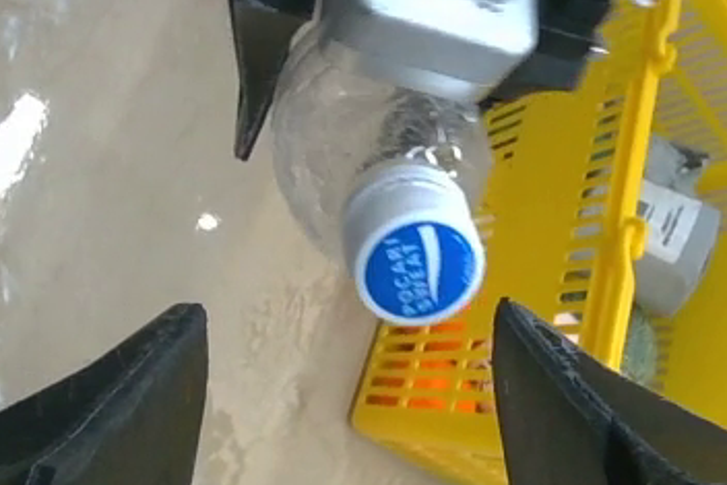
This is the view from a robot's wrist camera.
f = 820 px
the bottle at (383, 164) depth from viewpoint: 19 centimeters
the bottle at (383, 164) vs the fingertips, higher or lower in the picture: higher
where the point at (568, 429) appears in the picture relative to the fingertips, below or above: below
